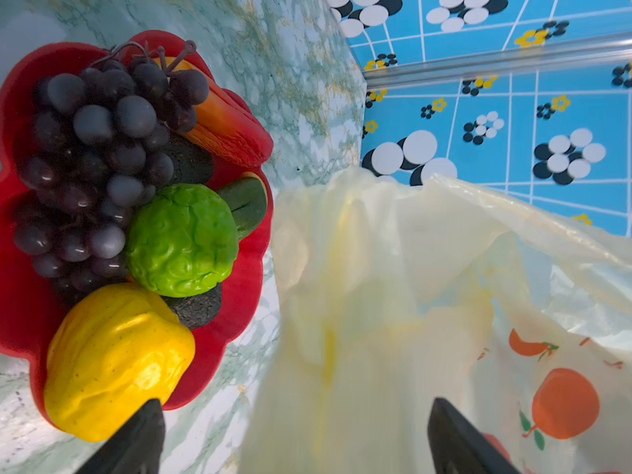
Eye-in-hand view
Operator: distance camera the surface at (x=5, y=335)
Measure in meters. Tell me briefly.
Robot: Roughly 0.148 metres from the viewpoint.
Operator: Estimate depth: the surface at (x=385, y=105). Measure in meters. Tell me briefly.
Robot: Roughly 0.846 metres.
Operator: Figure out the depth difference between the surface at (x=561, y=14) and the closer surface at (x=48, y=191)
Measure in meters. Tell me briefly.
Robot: By about 0.447 metres.
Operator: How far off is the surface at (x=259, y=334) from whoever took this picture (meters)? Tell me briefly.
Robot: Its depth is about 0.451 metres.
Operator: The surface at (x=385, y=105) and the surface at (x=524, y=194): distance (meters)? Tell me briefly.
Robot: Approximately 0.369 metres.
